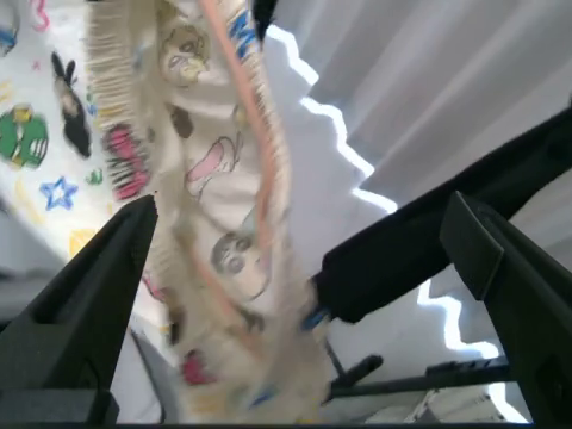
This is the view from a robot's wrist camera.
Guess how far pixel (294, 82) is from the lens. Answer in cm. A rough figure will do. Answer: around 142 cm
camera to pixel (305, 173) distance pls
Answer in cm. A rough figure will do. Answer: around 129 cm
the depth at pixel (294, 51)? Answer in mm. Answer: around 1461 mm
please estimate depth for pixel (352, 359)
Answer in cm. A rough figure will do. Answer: around 109 cm
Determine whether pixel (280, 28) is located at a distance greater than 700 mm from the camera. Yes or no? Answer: yes
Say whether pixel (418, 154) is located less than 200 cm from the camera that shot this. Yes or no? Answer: yes
